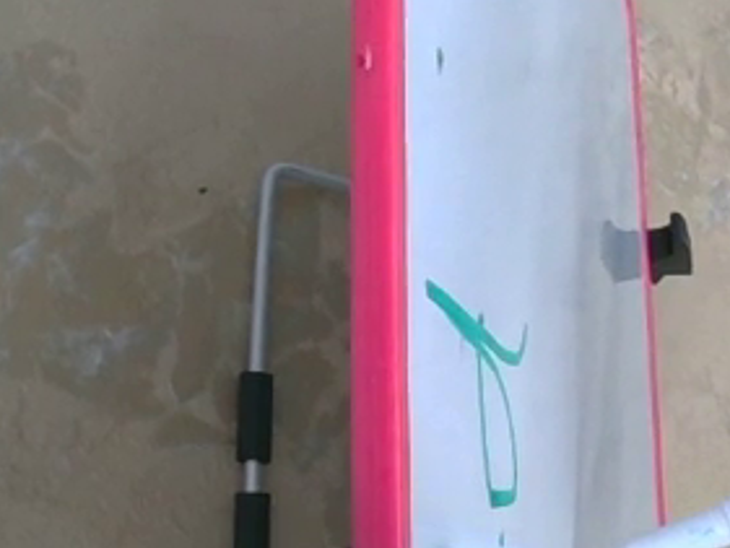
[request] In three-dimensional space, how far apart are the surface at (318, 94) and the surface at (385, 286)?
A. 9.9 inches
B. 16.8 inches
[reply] A
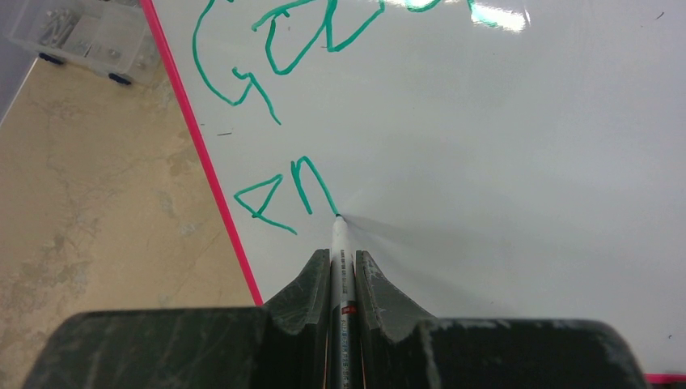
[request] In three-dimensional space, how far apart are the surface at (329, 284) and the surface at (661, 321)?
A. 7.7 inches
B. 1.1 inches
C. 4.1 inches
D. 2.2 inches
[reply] A
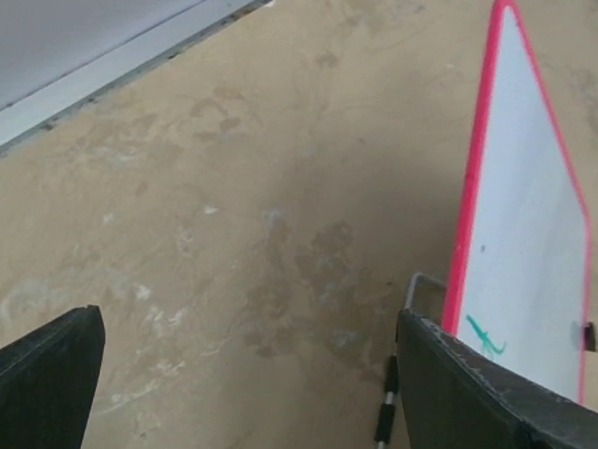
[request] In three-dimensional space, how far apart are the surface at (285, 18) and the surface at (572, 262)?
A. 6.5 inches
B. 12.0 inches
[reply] B
